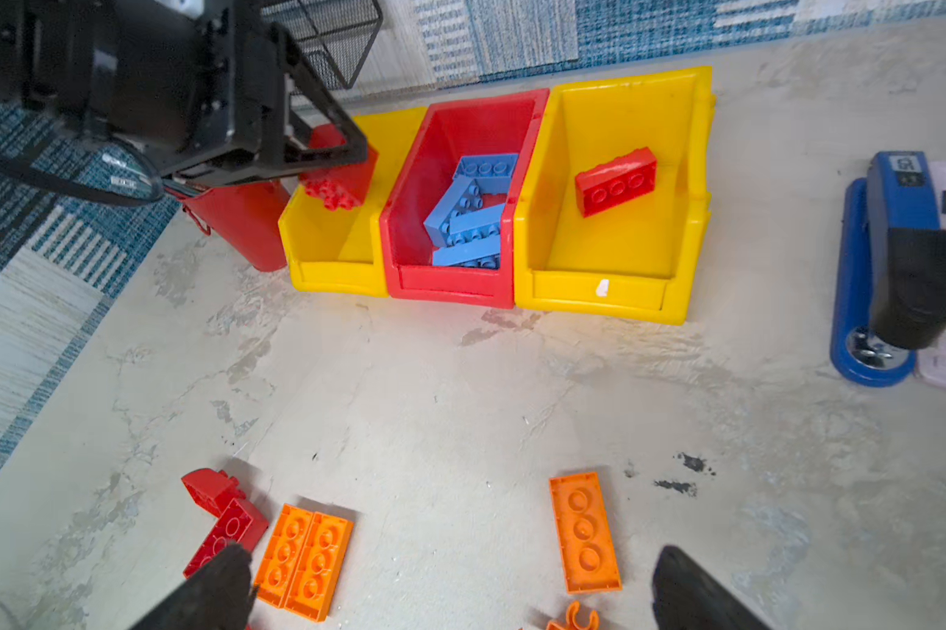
For someone behind the camera facing the same way, is the plain yellow bin at (635, 286) on their left-hand side?
(a) yes
(b) no
b
Starting at the middle of the photo, does the path to the plain yellow bin at (635, 286) head towards or away from the right border?
(a) towards
(b) away from
a
